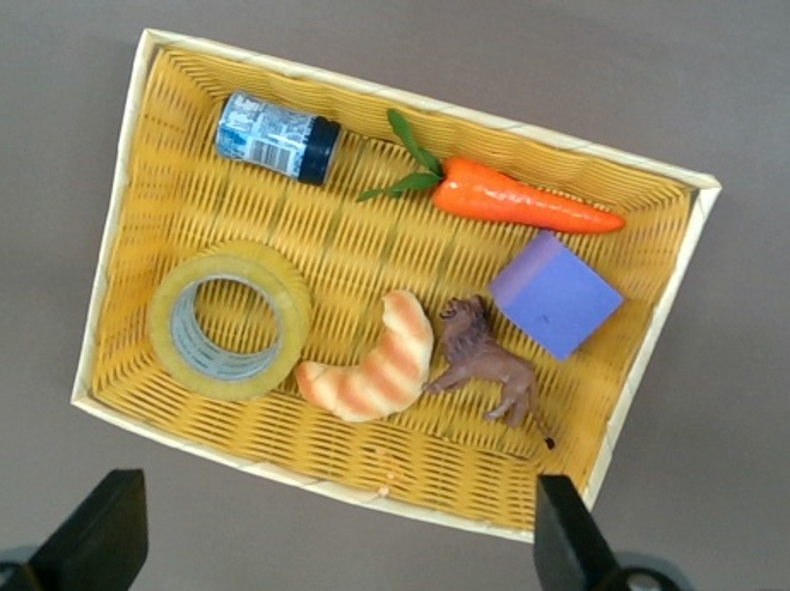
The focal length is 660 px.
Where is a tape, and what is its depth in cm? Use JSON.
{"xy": [218, 373], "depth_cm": 49.0}
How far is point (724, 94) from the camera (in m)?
0.480
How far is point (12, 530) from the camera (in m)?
0.571
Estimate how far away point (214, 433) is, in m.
0.493
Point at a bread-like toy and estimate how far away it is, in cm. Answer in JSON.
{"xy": [373, 390], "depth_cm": 49.7}
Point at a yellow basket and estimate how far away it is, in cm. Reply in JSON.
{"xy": [433, 463], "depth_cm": 51.5}
